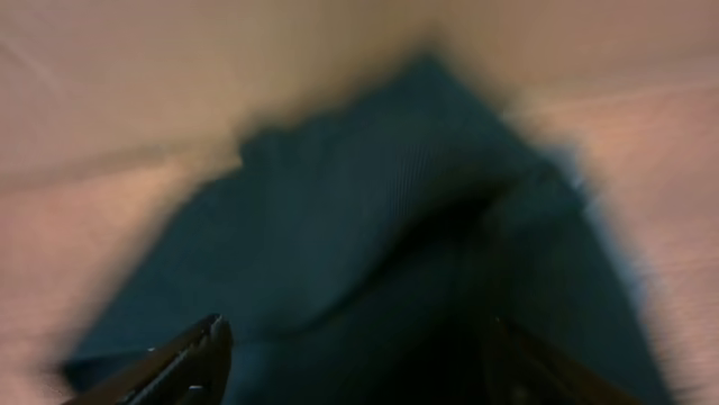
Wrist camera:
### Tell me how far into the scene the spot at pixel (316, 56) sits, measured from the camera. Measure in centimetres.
Approximately 28.5 centimetres.

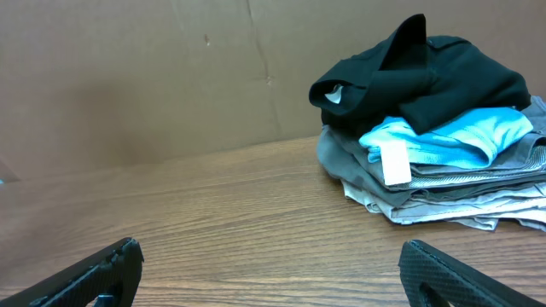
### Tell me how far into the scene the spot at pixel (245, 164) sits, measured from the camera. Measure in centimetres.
Approximately 59.0 centimetres.

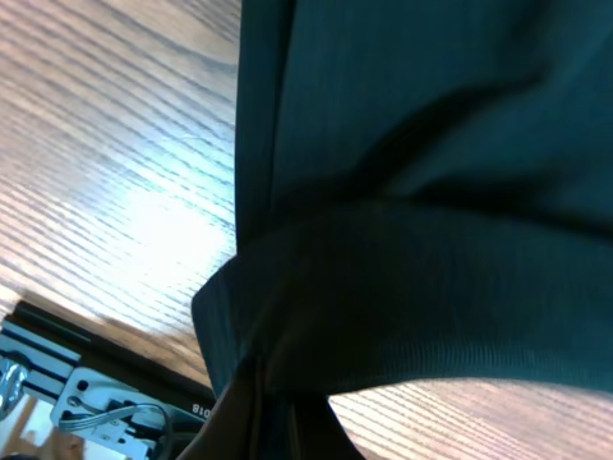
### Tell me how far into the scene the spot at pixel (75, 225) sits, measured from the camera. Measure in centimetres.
Approximately 22.6 centimetres.

